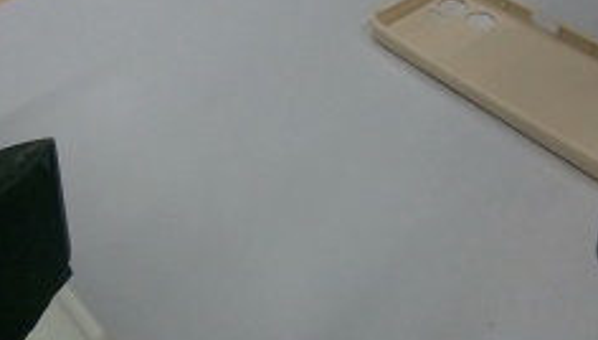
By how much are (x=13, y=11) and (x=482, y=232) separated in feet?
1.062

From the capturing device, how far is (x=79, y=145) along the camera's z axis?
0.273 m

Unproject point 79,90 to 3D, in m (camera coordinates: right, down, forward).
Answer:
(-0.122, -0.045, 0.301)

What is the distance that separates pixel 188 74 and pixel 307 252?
0.437 ft

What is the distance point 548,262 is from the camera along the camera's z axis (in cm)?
22.6

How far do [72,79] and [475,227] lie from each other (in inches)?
8.98

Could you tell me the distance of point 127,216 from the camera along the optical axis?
244 mm

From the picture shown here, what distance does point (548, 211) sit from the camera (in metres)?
0.241

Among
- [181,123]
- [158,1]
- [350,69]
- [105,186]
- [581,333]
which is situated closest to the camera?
[581,333]

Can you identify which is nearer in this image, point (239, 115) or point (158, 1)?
point (239, 115)

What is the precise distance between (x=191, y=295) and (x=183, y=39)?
0.172 metres

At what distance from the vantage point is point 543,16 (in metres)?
0.333

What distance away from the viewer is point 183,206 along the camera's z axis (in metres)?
0.247

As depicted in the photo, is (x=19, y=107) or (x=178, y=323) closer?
(x=178, y=323)

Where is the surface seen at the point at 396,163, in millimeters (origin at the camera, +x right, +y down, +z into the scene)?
(46, -3, 261)

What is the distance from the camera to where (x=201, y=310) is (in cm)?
21.5

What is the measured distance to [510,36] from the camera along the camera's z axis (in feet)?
1.048

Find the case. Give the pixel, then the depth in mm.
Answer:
(546,69), 300 mm
